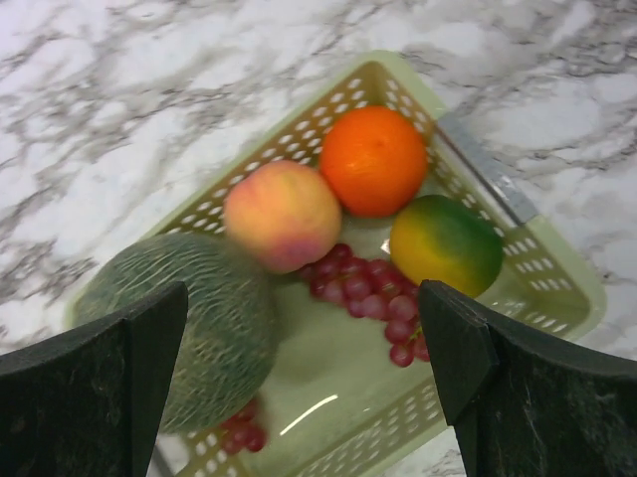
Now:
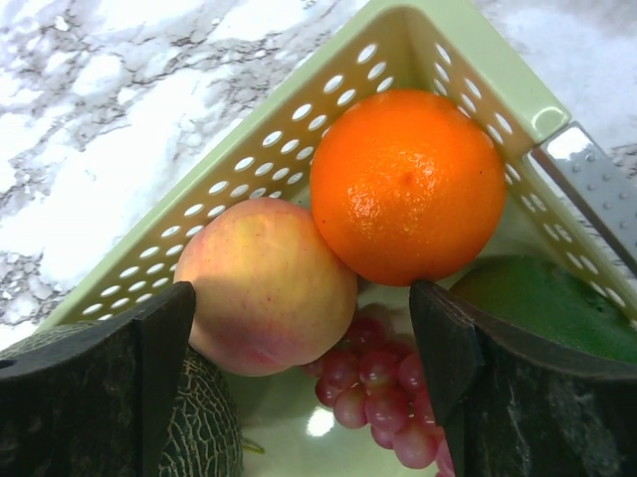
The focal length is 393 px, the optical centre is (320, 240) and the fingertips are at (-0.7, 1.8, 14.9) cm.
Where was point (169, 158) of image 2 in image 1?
[157, 162]
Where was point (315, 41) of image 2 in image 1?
[251, 87]
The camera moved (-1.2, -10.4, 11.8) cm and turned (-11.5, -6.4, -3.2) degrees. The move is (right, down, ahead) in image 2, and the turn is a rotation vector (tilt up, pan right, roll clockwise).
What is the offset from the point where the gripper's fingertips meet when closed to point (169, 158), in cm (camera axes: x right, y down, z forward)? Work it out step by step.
Match in image 1: (157, 162)
Lens distortion: small
Without the rotation = (157, 162) rotated by (11.5, 6.4, 3.2) degrees = (205, 72)
Shift in y = 72 - 158 = -86 px
Pixels from centre = 72 - 240 = -168 px
Depth = (focal length × move down - pixels from centre × move ahead) / shift = (393 × (-10.4) - (-168) × 11.8) / (-86) = (-4087.2 - (-1982.4)) / (-86) = -2104.8 / (-86) = 24.5 cm
Right of the camera = (x - centre x) × depth / focal length = (169 - 320) × 24.5 / 393 = -9.4 cm
Down from the camera = (y - centre y) × depth / focal length = (158 - 240) × 24.5 / 393 = -5.1 cm
Offset = (right, down, depth) - fingertips = (-9.4, -5.1, 24.5) - (-0.7, 1.8, 14.9) = (-8.7, -6.9, 9.6) cm
Would closing now pinch that exact spot? no
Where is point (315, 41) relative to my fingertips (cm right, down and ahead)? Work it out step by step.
Match in image 1: (251, 87)
Lens distortion: small
Without the rotation = (251, 87) rotated by (11.5, 6.4, 3.2) degrees = (302, -13)
Shift in y = -13 - 41 = -54 px
Pixels from centre = -13 - 240 = -253 px
Depth = (focal length × move down - pixels from centre × move ahead) / shift = (393 × (-10.4) - (-253) × 11.8) / (-54) = (-4087.2 - (-2985.4)) / (-54) = -1101.8 / (-54) = 20.4 cm
Right of the camera = (x - centre x) × depth / focal length = (315 - 320) × 20.4 / 393 = -0.3 cm
Down from the camera = (y - centre y) × depth / focal length = (41 - 240) × 20.4 / 393 = -10.3 cm
Offset = (right, down, depth) - fingertips = (-0.3, -10.3, 20.4) - (-0.7, 1.8, 14.9) = (0.4, -12.1, 5.5) cm
Would closing now pinch that exact spot? no
